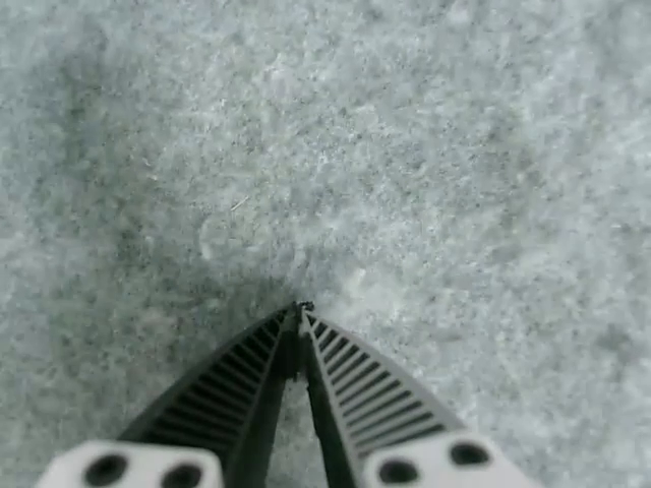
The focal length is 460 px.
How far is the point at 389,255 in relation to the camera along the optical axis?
130mm

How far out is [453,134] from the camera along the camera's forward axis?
0.422 feet

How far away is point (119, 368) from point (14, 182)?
0.069m

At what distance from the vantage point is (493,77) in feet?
0.419

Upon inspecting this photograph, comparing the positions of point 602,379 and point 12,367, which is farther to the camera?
point 12,367

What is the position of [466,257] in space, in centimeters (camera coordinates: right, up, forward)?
(3.9, -0.4, 12.7)

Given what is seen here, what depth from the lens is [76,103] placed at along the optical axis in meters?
0.147

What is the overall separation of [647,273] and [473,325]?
0.046 m

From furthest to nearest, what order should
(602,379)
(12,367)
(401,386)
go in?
(12,367) > (602,379) > (401,386)

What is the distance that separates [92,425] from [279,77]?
119mm

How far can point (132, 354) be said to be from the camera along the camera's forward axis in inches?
5.50

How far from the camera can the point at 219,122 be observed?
0.455 ft

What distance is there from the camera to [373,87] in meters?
0.133

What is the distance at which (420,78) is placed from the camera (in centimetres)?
13.1

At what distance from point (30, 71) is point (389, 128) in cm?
11.9

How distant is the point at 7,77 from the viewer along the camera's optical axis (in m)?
0.152

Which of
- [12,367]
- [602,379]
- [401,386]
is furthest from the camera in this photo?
[12,367]

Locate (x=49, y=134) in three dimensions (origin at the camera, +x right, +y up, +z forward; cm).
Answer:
(-8.9, 3.5, 14.8)

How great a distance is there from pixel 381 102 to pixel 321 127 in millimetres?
19

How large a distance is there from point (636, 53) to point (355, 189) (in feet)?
0.273

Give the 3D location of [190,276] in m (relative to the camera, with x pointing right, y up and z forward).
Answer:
(-0.040, -0.010, 0.138)

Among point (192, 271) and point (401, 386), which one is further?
point (192, 271)

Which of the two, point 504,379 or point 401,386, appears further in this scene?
point 504,379
